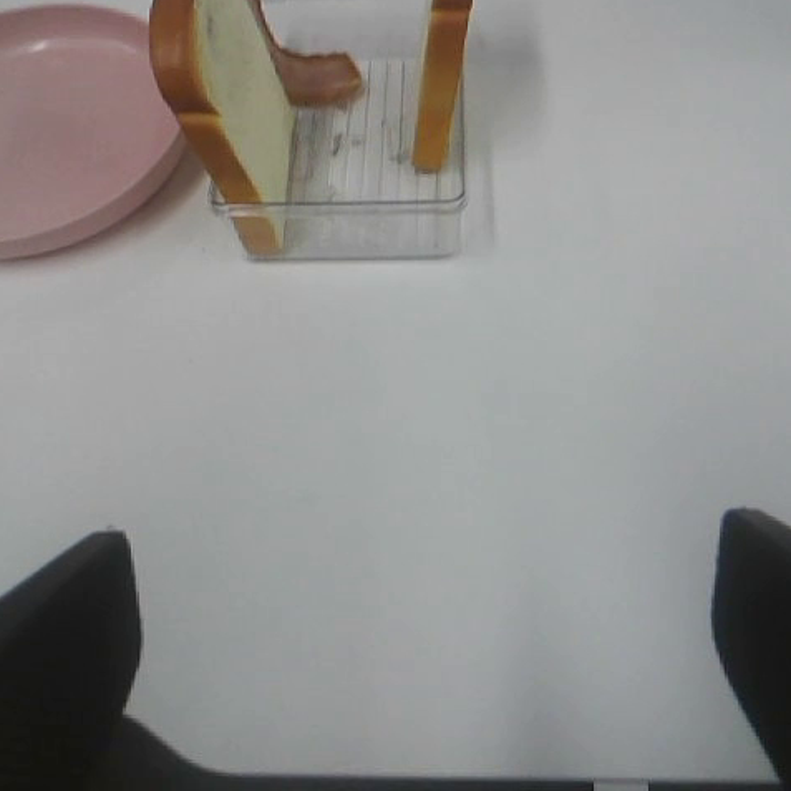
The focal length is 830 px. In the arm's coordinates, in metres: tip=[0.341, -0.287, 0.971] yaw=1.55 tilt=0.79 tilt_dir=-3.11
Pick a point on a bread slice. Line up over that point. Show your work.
Bread slice: pixel (441, 111)
Spot straight below the gripper: (433, 684)
Gap right in the picture ≈ 0.009 m
Gap up in the picture ≈ 0.287 m
Picture right, in the arm's axes = (cos(yaw), sin(yaw)) = (cos(1.55), sin(1.55)) = (0.021, 1.000)
Picture up, in the arm's axes = (-sin(yaw), cos(yaw)) = (-1.000, 0.021)
Move = gap right × picture right + gap up × picture up = 0.009 × (0.021, 1.000) + 0.287 × (-1.000, 0.021) = (-0.287, 0.015) m
Goal = tip + move = (0.341, -0.287) + (-0.287, 0.015) = (0.054, -0.272) m
Length of the move = √((-0.287)² + 0.015²) = 0.287 m
Lined up before the move (within 0.02 m)? 0.287 ≥ 0.02, so no
